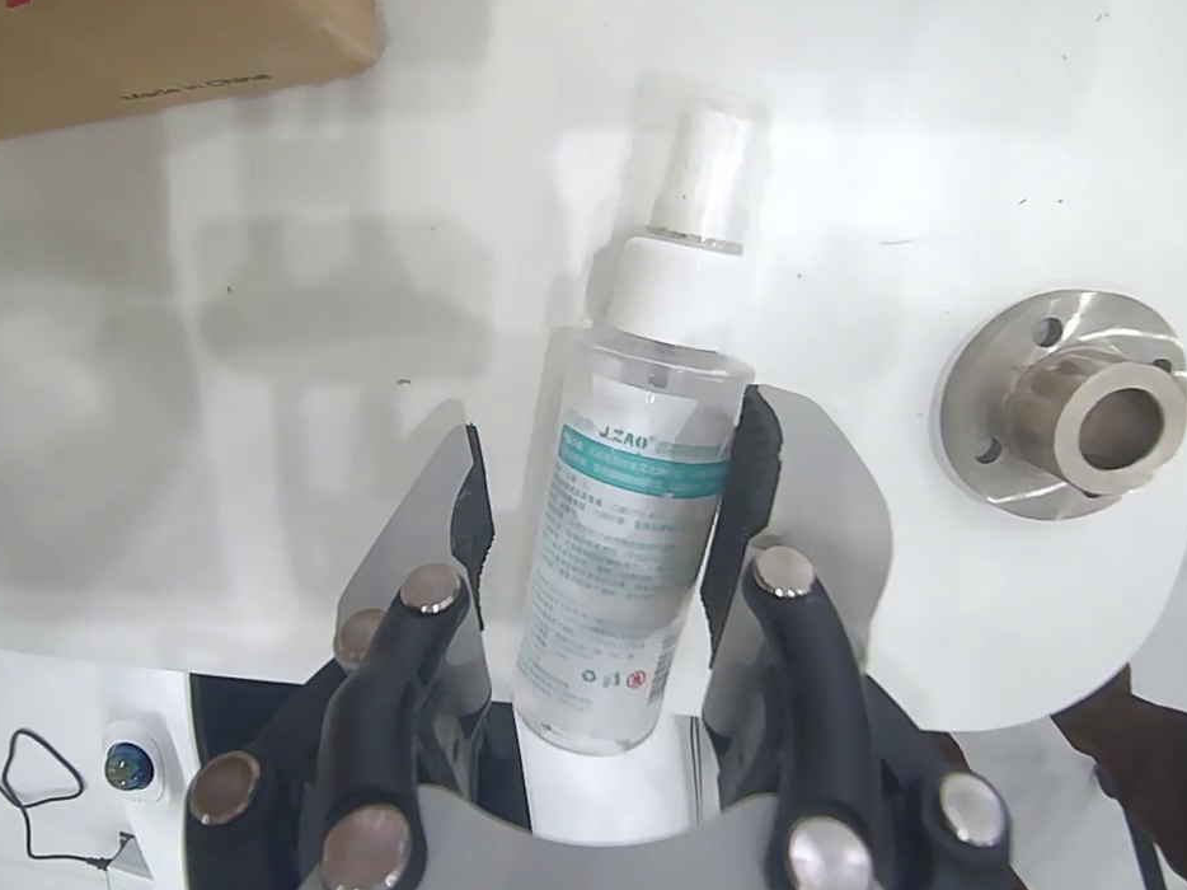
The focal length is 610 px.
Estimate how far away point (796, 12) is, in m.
0.127
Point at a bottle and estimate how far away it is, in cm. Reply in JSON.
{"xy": [653, 387], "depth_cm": 11.0}
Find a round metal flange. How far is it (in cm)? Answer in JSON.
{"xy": [1066, 401], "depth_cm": 12.4}
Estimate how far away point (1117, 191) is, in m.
0.132
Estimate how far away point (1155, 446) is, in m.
0.125
